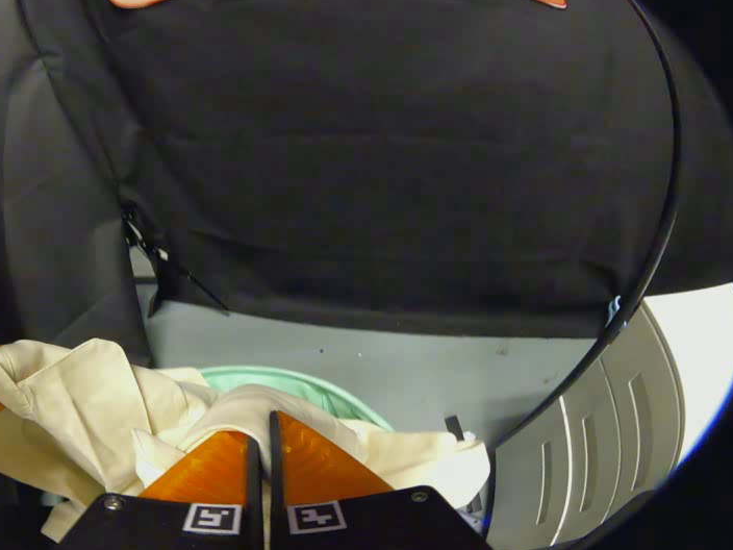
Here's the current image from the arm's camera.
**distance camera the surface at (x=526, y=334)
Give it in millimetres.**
Approx. 974mm

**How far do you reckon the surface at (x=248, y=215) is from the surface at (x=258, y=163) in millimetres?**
Approx. 177mm

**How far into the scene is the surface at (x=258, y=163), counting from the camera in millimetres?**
Approx. 732mm

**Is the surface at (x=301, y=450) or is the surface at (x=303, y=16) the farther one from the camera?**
The surface at (x=303, y=16)

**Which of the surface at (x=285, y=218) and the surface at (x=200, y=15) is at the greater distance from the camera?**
The surface at (x=285, y=218)

